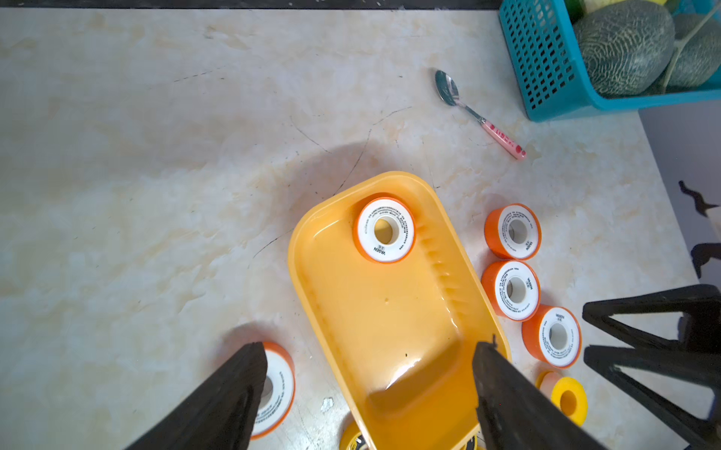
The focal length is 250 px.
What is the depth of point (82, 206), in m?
0.23
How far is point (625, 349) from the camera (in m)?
0.17
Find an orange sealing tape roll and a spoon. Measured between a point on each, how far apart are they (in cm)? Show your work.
Orange sealing tape roll: at (552, 330), depth ≈ 32.9 cm
Spoon: at (444, 81), depth ≈ 34.5 cm
Gap in the image plane ≈ 34.1 cm
Depth gap = 34.5 - 32.9 = 1.6 cm
Distance = sqrt(gap in the image plane^2 + depth gap^2) = sqrt(34.1^2 + 1.6^2) = 34.1 cm
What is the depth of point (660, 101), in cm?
31.8
